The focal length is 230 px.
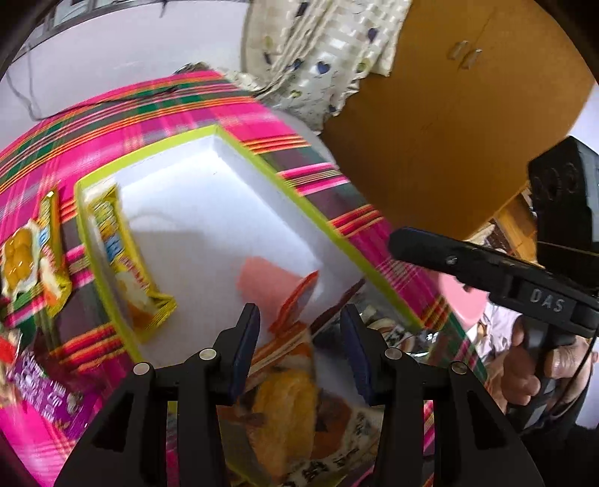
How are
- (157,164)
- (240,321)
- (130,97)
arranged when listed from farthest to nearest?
(130,97) → (157,164) → (240,321)

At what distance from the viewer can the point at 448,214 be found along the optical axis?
69.7cm

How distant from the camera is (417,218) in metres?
0.809

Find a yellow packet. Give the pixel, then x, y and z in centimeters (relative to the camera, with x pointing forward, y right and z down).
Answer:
(124, 262), at (11.6, -11.0, 0.7)

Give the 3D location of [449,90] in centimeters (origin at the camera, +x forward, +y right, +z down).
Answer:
(49.2, 50.1, -53.3)

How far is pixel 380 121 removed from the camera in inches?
29.48

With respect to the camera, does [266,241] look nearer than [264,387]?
No

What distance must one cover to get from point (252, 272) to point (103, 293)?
0.094 m

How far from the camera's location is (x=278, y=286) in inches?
4.95

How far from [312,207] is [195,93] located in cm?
33.1

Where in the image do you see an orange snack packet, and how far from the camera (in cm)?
[285,393], 8.8 cm

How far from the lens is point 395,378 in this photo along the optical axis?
64 millimetres

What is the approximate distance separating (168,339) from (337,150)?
1017 millimetres

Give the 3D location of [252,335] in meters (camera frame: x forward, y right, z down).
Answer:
(0.099, -0.021, 0.038)

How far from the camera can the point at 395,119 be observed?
699 millimetres

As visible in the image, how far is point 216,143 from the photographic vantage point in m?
0.211

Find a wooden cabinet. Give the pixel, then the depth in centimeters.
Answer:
(449,131), 56.8 centimeters

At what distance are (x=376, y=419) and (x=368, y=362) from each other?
5.4 cm

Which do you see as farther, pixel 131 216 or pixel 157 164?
pixel 157 164

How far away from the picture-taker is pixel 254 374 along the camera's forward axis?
0.101m
